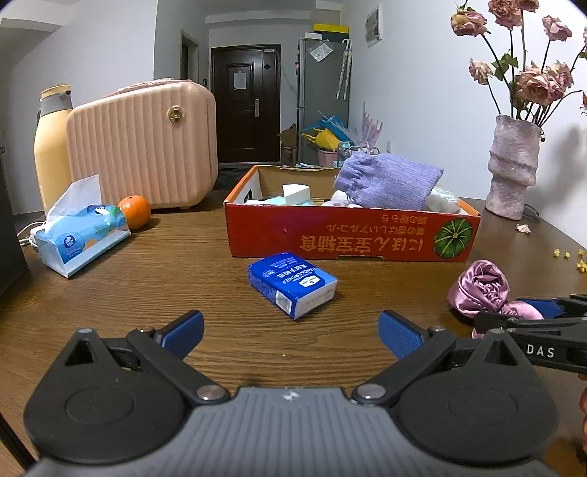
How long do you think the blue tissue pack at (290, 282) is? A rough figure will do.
80 mm

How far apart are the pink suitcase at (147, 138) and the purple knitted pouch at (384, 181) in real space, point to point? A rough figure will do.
386 mm

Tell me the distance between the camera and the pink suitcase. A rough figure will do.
400 mm

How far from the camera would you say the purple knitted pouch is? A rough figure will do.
328 mm

